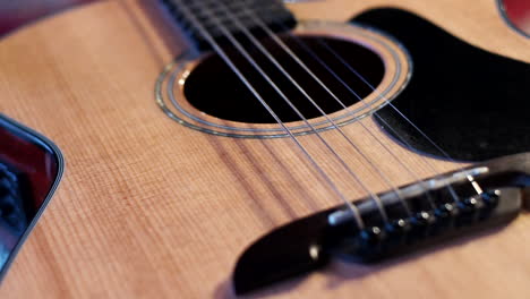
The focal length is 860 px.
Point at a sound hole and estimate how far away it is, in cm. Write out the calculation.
Pixel: (245, 104)
Opposite edges: (186, 93), (383, 66)
Size in pixels = √((383 − 186)² + (93 − 66)²) = 199 px
Actual size ≈ 10.0 cm
Distance = focal length × actual size ÷ size in pixels = 860 × 10.0 ÷ 199 = 43.2 cm
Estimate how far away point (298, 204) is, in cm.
32.4
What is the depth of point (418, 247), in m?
0.30
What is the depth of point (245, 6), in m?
0.46
